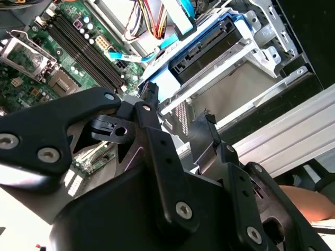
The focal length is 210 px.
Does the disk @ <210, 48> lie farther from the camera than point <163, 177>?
Yes.

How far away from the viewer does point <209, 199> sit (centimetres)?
~8.1 centimetres.

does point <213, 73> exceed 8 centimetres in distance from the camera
Yes.

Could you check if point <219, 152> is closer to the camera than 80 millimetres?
No.

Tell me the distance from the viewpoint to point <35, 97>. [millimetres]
~359 millimetres.

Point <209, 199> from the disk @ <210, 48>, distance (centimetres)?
~14.4 centimetres.

